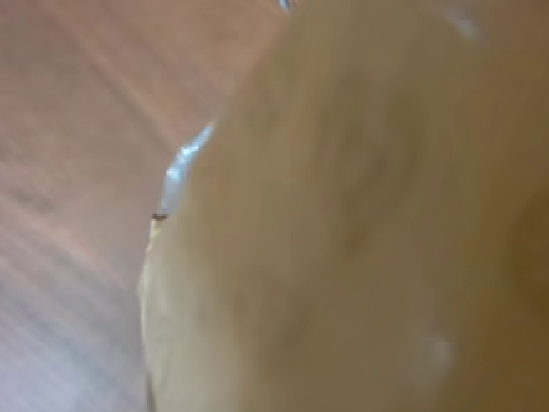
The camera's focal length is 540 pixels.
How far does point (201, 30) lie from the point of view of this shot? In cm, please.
From the viewpoint of this photo, point (201, 30) is 42.5 centimetres away.

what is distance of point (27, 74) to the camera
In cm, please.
Looking through the camera, point (27, 74) is about 38.6 centimetres away.

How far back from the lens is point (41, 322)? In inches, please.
The camera sees point (41, 322) at a depth of 13.3 inches.

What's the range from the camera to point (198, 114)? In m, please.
In camera coordinates, point (198, 114) has a depth of 0.403 metres.

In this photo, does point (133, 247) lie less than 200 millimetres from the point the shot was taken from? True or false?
false

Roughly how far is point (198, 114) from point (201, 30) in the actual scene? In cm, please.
Going straight from point (198, 114) to point (201, 30) covers 7.2 centimetres.

